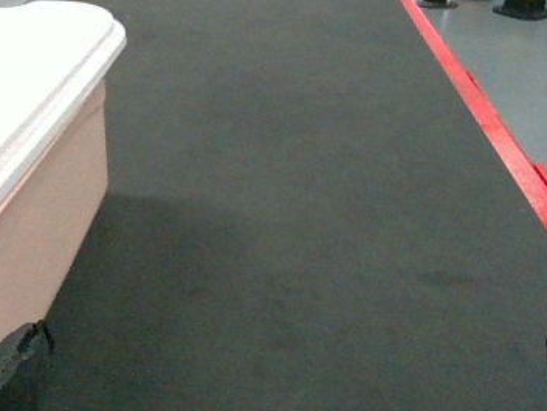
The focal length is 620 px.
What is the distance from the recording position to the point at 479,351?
40.6 centimetres

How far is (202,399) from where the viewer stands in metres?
0.364

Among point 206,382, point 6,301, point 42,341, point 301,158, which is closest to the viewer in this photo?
point 42,341

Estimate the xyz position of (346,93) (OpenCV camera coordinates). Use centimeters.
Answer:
(9.1, -14.1, 78.9)

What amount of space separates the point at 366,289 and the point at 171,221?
0.174m

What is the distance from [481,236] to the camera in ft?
1.705

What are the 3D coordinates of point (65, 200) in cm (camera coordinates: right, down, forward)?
(-14.1, -0.3, 41.5)

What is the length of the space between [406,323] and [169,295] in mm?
164

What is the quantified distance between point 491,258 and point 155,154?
33.2 centimetres

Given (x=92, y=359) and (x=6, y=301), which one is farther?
(x=92, y=359)

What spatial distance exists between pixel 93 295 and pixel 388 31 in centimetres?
75.5

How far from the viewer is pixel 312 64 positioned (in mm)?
884

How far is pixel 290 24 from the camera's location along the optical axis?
3.439 feet

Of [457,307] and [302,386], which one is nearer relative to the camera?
[302,386]

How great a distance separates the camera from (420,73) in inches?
34.03

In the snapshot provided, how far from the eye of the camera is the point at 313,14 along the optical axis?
1.099m

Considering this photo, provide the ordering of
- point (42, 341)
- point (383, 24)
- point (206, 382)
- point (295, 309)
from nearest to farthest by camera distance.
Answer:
point (42, 341), point (206, 382), point (295, 309), point (383, 24)

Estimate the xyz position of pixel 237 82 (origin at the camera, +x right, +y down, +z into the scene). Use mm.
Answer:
(-47, -160, 810)

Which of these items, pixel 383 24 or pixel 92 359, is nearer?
pixel 92 359

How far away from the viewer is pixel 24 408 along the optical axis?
0.299ft

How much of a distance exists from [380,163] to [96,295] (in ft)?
1.048

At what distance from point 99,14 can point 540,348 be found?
1.248ft

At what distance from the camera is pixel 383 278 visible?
0.466 meters
